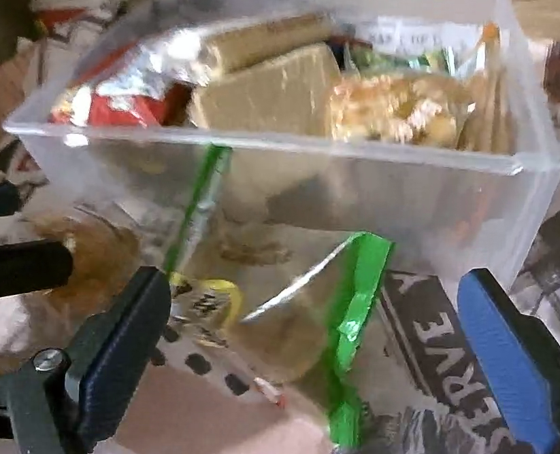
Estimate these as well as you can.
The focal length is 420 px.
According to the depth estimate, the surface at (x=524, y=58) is 14.3cm from the camera.
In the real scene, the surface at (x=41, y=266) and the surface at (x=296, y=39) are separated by 15.8cm, point to point.
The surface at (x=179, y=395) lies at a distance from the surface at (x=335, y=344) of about 7.6cm.
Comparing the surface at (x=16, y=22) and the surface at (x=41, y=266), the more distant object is the surface at (x=16, y=22).
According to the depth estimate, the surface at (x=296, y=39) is 19.7cm from the camera.
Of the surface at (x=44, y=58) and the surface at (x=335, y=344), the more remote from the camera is the surface at (x=44, y=58).
